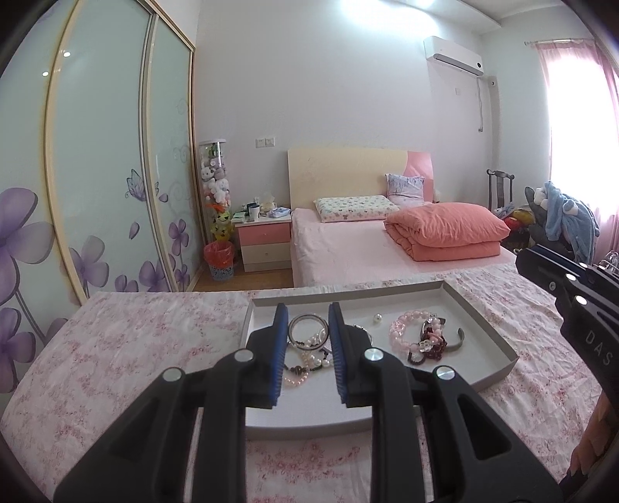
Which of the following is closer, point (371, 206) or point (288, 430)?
point (288, 430)

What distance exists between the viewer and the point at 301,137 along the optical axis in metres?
2.006

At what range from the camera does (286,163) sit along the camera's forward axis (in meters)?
2.086

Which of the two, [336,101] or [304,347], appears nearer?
[304,347]

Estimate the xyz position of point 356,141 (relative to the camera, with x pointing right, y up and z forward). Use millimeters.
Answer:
(452, 1065, 2065)

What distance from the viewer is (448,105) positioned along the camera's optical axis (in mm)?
1961

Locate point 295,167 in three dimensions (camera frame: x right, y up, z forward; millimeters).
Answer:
(-119, 763, 2036)

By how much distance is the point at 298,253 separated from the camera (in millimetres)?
1461

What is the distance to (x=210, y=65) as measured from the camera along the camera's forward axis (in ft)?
5.257

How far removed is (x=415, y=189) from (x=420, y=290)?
6.611ft

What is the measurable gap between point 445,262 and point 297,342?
1.133m

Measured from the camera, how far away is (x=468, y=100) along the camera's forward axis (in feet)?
6.345

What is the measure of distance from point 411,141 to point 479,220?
4.581 feet

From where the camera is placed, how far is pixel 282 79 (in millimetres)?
1764

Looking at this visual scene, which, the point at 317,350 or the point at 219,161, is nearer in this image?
the point at 317,350

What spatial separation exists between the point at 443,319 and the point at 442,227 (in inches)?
37.81

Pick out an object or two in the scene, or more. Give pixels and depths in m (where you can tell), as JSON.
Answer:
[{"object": "tray", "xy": [499, 341], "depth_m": 0.219}, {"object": "silver ring", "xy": [308, 328]}]

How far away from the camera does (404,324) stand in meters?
0.310
